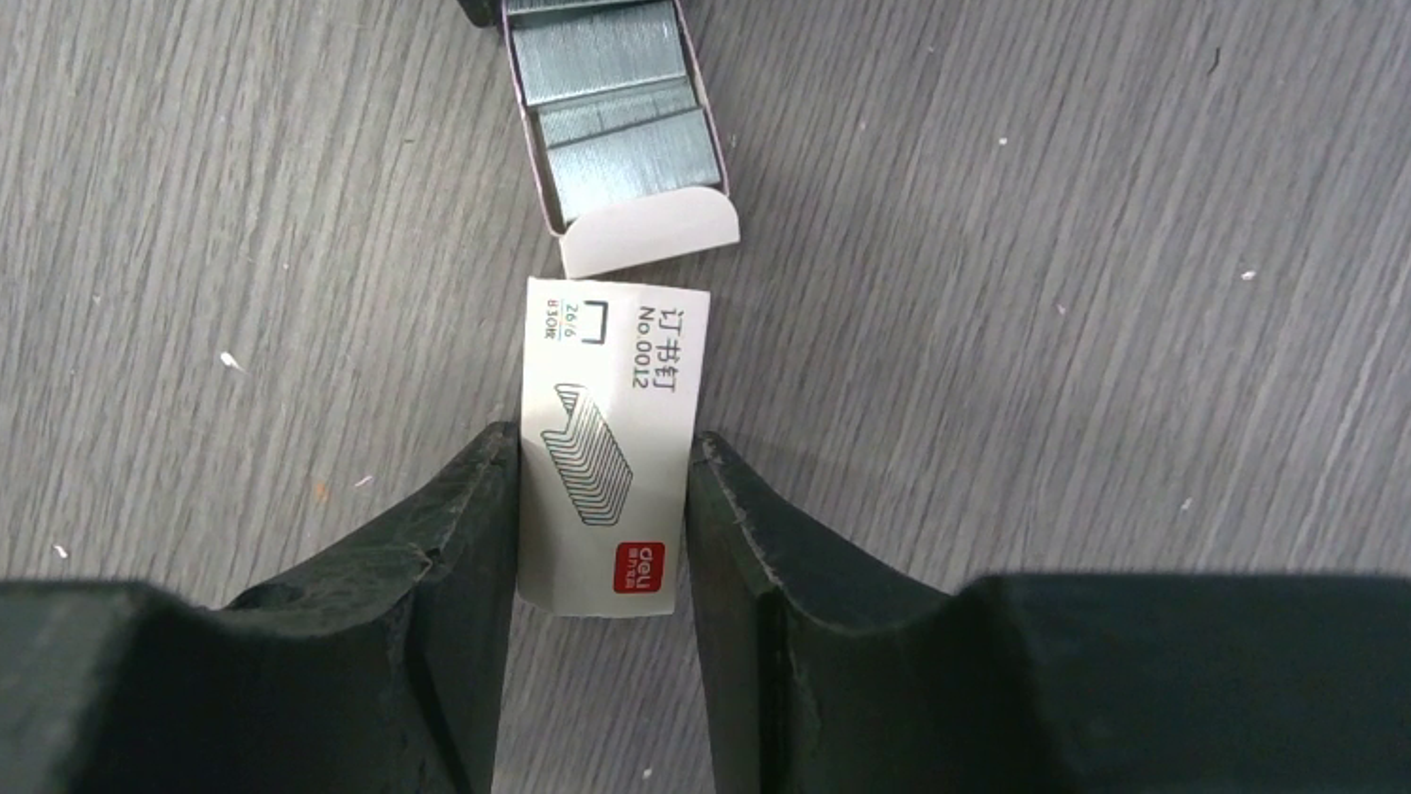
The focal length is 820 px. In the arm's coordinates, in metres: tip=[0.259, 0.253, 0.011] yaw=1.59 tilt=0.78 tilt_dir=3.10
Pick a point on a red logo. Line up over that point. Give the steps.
Red logo: at (641, 556)
Spot straight below the gripper: (600, 449)
Gap right in the picture ≈ 0.006 m
Gap up in the picture ≈ -0.014 m
Picture right, in the arm's axes = (cos(yaw), sin(yaw)) = (cos(1.59), sin(1.59)) = (-0.019, 1.000)
Picture up, in the arm's axes = (-sin(yaw), cos(yaw)) = (-1.000, -0.019)
Move = gap right · picture right + gap up · picture up = 0.006 · (-0.019, 1.000) + (-0.014) · (-1.000, -0.019) = (0.014, 0.006) m
New position = tip + move = (0.259, 0.253) + (0.014, 0.006) = (0.273, 0.259) m
Distance to move = √(0.014² + 0.006²) = 0.015 m
Lined up already (within 0.02 m)? 0.015 < 0.02, so yes
